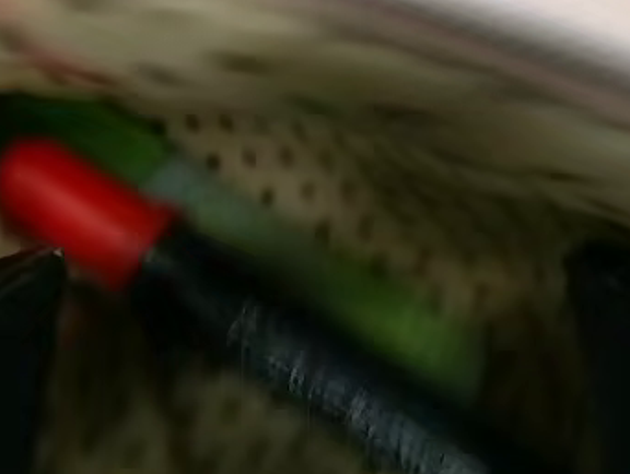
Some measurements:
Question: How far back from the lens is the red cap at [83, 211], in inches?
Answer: ~4.1 in.

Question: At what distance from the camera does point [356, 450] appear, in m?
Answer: ~0.117 m.

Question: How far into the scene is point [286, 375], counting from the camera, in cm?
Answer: ~10.5 cm.

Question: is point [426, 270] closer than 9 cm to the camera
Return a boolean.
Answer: False

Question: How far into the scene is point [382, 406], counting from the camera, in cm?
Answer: ~10.3 cm.

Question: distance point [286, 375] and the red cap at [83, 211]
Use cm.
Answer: ~3.8 cm.

